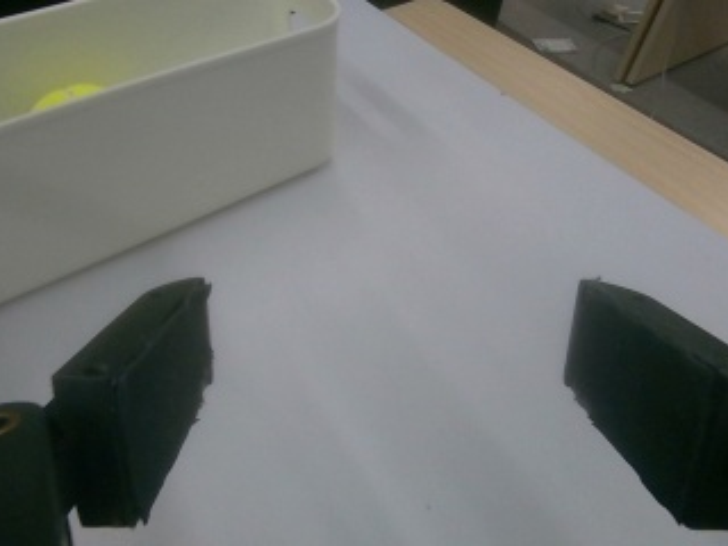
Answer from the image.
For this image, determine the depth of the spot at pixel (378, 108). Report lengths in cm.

36.2 cm.

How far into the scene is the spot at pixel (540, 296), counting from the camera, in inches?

10.3 in.

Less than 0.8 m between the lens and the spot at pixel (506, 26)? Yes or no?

No.

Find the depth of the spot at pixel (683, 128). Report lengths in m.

1.456 m.

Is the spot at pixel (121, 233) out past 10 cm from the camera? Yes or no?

Yes.

